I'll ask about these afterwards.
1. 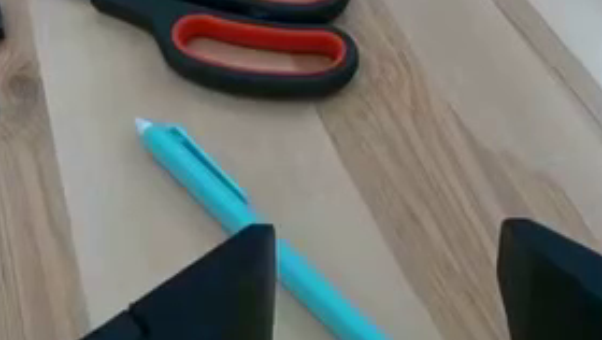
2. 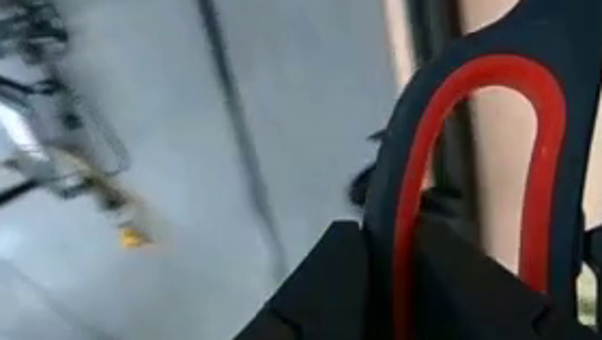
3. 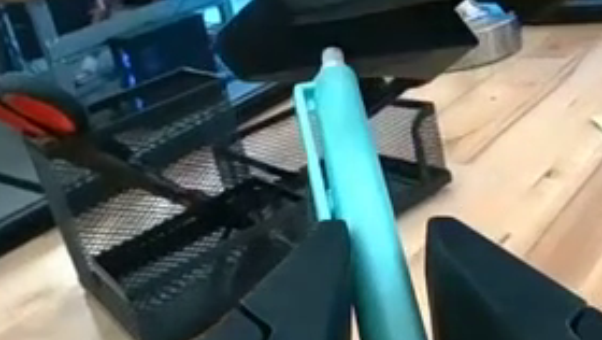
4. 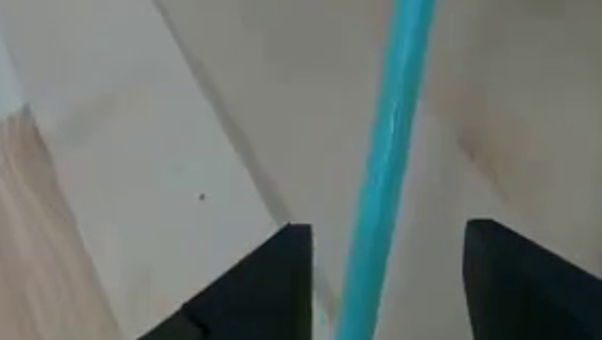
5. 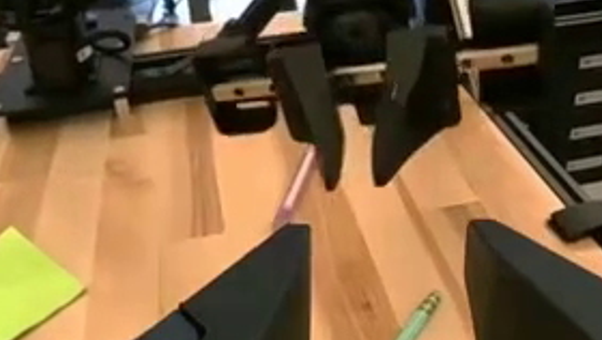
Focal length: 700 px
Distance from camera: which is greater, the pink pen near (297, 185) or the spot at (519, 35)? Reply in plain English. Of the pink pen near (297, 185) and the spot at (519, 35), the camera is farther from the pink pen near (297, 185).
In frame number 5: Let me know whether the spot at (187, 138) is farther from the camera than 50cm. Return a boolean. True
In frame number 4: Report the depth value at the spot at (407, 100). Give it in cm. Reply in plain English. From the lens, the spot at (407, 100) is about 11.2cm away.
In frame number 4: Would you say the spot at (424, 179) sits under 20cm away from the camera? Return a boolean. True
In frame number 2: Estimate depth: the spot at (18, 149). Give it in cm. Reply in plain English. The spot at (18, 149) appears at a camera distance of 315.5cm.
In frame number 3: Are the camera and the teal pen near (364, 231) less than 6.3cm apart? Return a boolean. False
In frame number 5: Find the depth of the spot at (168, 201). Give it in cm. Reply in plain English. The photo places the spot at (168, 201) at a depth of 52.1cm.
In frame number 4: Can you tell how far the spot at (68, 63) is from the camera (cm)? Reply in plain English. The depth of the spot at (68, 63) is 19.2cm.
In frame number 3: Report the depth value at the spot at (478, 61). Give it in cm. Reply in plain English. The estimated depth of the spot at (478, 61) from the camera is 63.2cm.
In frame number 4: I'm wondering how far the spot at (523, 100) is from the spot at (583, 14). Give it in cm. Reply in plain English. The vector from the spot at (583, 14) to the spot at (523, 100) has a length of 2.4cm.
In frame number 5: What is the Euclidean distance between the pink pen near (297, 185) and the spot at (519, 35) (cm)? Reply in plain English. As the crow flies, the pink pen near (297, 185) to the spot at (519, 35) is 23.0cm.
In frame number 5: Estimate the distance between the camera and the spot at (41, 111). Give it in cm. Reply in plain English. The depth of the spot at (41, 111) is 62.6cm.
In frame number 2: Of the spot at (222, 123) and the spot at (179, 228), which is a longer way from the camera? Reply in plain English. Of the spot at (222, 123) and the spot at (179, 228), the one sitting further away is the spot at (179, 228).
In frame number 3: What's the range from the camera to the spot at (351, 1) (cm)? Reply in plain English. The photo places the spot at (351, 1) at a depth of 12.1cm.
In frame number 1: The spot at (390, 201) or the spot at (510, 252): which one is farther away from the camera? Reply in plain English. Comparing the spot at (510, 252) and the spot at (390, 201), the more distant object is the spot at (390, 201).
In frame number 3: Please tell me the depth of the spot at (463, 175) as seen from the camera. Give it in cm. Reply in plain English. Looking through the camera, the spot at (463, 175) is about 43.8cm away.
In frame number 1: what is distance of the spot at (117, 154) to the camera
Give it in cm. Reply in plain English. The distance from the camera to the spot at (117, 154) is 23.2cm.
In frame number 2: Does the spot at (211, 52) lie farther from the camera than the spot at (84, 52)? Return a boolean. False
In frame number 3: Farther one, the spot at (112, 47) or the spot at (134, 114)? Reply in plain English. Between the spot at (112, 47) and the spot at (134, 114), the greater distance from the camera belongs to the spot at (112, 47).
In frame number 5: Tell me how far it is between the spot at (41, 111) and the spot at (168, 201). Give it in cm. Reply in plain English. Taking depth into account, the spot at (41, 111) and the spot at (168, 201) are 18.6cm apart.
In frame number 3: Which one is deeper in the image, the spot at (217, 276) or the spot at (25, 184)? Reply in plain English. Given the spot at (25, 184) and the spot at (217, 276), the farther one from the lens is the spot at (25, 184).
